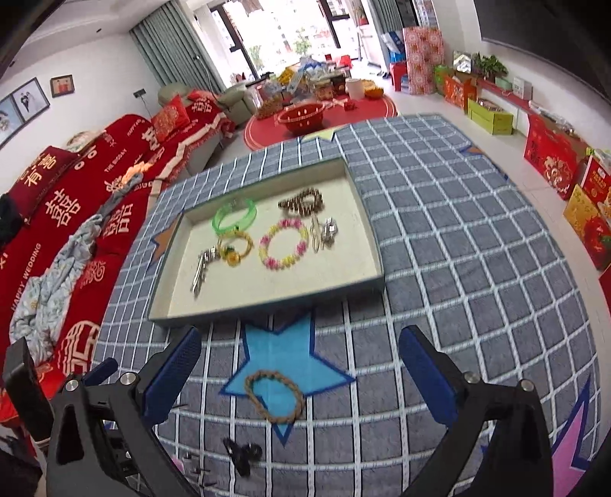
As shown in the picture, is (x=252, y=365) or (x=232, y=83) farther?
(x=232, y=83)

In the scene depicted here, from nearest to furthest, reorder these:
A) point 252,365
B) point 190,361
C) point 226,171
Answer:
point 190,361
point 252,365
point 226,171

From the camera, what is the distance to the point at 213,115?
5.838ft

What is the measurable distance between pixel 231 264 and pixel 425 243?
9.29 inches

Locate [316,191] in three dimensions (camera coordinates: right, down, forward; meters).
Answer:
(0.024, -0.094, 0.307)

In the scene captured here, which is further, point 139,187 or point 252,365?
point 139,187

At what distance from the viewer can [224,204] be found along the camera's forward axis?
37.1 cm

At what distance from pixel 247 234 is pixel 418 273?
224 millimetres

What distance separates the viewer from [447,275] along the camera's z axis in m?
0.202

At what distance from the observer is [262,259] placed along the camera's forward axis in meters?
0.281

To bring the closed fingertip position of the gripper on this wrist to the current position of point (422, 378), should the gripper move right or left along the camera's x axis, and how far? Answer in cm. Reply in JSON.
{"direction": "right", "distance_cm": 4.8}

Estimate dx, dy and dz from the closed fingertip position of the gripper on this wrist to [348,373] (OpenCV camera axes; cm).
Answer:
(4.2, 6.1, 5.6)

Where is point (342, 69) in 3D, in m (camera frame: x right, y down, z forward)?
(0.260, -1.155, 1.054)

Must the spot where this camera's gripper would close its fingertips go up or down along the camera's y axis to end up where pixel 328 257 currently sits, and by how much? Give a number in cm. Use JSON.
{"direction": "up", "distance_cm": 4.1}

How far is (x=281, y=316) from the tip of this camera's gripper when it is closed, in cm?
11.4

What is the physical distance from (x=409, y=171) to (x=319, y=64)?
1230 mm

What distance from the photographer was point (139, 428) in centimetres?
4.2

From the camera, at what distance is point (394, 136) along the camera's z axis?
372 millimetres

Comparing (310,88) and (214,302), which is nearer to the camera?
(214,302)

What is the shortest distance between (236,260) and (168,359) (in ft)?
0.744

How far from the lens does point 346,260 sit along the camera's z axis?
0.251 m

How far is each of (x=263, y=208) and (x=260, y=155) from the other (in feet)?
0.703

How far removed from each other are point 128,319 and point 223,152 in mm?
2145

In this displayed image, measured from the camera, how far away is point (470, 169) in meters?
0.267

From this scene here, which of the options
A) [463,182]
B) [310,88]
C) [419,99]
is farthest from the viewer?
[419,99]

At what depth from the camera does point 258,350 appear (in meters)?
0.225

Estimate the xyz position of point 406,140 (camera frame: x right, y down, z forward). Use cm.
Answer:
(19.5, -22.0, 35.5)
